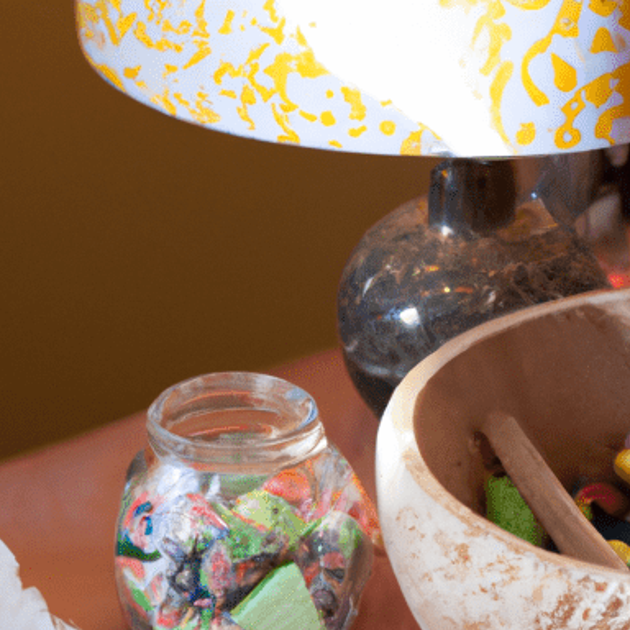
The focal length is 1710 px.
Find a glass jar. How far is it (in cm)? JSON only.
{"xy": [240, 534], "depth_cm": 53.7}
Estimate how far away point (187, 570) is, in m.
0.538
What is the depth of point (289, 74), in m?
0.530
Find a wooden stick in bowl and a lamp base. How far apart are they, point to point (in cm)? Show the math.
Wooden stick in bowl: pixel (547, 494), depth: about 54.3 cm
Lamp base: pixel (450, 271), depth: about 61.2 cm
Offset in the image plane: about 8.4 cm
Depth offset = 61.2 - 54.3 = 6.9 cm
Straight-line distance = sqrt(offset in the image plane^2 + depth offset^2) = sqrt(8.4^2 + 6.9^2) = 10.9 cm
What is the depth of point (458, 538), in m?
0.475
